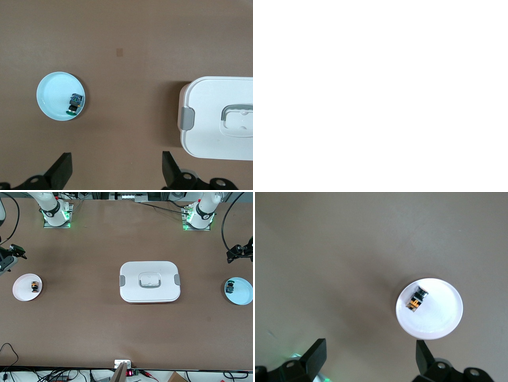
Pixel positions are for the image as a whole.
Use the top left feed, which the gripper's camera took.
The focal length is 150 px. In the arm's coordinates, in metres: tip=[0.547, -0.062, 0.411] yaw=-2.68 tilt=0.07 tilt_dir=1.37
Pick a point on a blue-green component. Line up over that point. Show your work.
Blue-green component: pixel (74, 103)
Spot straight below the gripper: (129, 97)
Gap right in the picture ~ -0.200 m
Gap up in the picture ~ -0.013 m
Picture right, in the arm's axes = (cos(yaw), sin(yaw)) = (cos(-2.68), sin(-2.68)) = (-0.895, -0.445)
Picture up, in the arm's axes = (-sin(yaw), cos(yaw)) = (0.445, -0.895)
Move = gap right * picture right + gap up * picture up = -0.200 * (-0.895, -0.445) + (-0.013) * (0.445, -0.895) = (0.173, 0.101) m
Goal = tip + move = (0.547, -0.062) + (0.173, 0.101) = (0.720, 0.039) m
Distance to move = sqrt(0.173**2 + 0.101**2) = 0.200 m
Lined up already (within 0.02 m)? 0.200 >= 0.02, so no
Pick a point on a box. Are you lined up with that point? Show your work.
Box: pixel (213, 119)
Spot straight below the gripper: (129, 97)
Gap right in the picture ~ 0.240 m
Gap up in the picture ~ -0.043 m
Picture right, in the arm's axes = (cos(yaw), sin(yaw)) = (cos(-2.68), sin(-2.68)) = (-0.895, -0.445)
Picture up, in the arm's axes = (-sin(yaw), cos(yaw)) = (0.445, -0.895)
Move = gap right * picture right + gap up * picture up = 0.240 * (-0.895, -0.445) + (-0.043) * (0.445, -0.895) = (-0.234, -0.068) m
Goal = tip + move = (0.547, -0.062) + (-0.234, -0.068) = (0.313, -0.130) m
Distance to move = sqrt((-0.234)**2 + (-0.068)**2) = 0.244 m
Lined up (within 0.02 m)? 0.244 >= 0.02, so no
